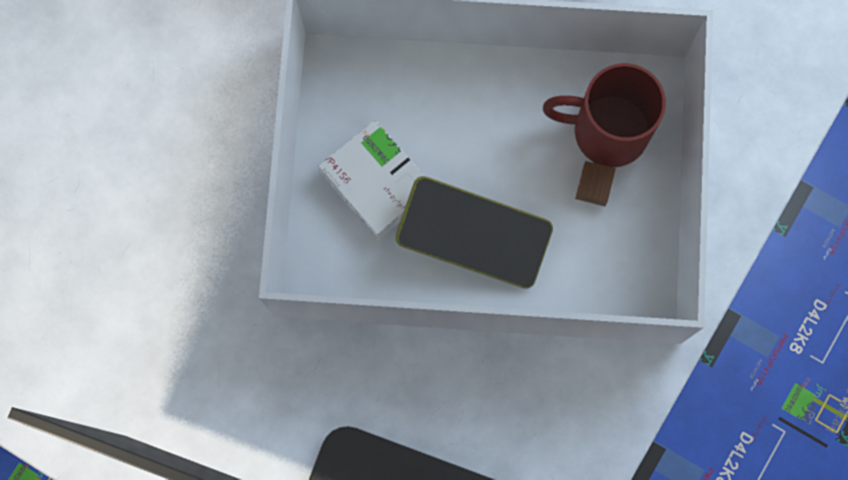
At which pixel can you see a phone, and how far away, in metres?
[474,232], 1.319 metres

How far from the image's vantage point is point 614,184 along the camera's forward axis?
136.5 cm

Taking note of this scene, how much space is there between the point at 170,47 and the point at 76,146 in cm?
13.9

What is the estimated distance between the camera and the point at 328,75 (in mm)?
1390

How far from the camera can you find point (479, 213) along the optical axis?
1318mm

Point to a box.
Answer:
(372, 178)

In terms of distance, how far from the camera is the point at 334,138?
137.7cm

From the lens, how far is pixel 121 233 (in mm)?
1363

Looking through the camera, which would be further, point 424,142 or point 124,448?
point 424,142

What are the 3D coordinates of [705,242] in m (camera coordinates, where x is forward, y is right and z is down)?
(1.233, 0.255, 0.002)

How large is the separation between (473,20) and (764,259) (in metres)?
0.978

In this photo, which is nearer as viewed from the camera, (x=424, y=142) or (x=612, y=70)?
(x=612, y=70)

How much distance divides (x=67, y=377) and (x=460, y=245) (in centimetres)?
40.6

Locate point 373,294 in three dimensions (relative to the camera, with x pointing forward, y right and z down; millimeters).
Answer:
(1345, -50, 54)

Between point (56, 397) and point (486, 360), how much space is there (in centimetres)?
42.2

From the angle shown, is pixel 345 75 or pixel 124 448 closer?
pixel 124 448

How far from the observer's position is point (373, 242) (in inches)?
53.37

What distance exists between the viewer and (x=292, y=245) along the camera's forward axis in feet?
4.448

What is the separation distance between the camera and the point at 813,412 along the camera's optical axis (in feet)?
6.870
